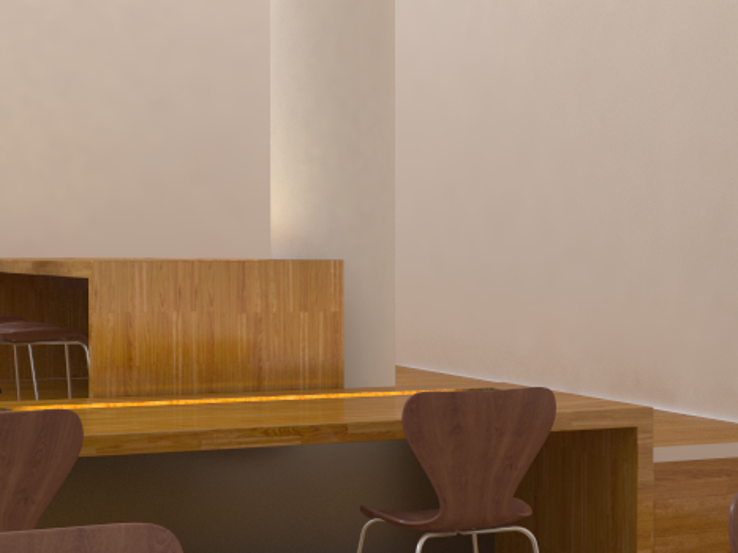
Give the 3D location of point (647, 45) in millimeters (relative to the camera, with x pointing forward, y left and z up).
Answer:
(5775, -1120, 936)

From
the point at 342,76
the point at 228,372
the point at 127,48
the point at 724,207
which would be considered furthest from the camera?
the point at 127,48

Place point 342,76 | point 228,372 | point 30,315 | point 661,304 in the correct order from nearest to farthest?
point 228,372
point 342,76
point 661,304
point 30,315

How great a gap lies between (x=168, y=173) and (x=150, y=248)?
1.41 ft

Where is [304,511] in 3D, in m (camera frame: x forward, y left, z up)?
(4.05, 0.19, -0.68)

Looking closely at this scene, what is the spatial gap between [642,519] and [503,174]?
11.0 feet

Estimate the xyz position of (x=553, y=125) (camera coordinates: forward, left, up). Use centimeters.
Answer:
(641, -83, 68)

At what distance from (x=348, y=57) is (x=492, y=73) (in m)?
2.41

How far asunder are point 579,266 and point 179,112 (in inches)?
103

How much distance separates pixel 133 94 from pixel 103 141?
313mm

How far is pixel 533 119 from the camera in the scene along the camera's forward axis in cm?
657

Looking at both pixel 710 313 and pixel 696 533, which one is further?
pixel 710 313

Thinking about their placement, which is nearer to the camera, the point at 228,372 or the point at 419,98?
the point at 228,372

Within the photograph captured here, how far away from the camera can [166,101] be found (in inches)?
302

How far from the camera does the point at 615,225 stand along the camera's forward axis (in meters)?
5.99

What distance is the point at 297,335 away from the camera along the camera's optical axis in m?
4.10

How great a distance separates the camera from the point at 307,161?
15.2ft

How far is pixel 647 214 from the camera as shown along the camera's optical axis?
228 inches

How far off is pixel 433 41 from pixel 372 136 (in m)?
2.93

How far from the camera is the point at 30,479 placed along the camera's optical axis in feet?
8.93

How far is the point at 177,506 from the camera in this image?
12.8ft

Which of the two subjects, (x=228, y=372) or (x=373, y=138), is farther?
(x=373, y=138)

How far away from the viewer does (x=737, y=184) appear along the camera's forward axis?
17.3 ft
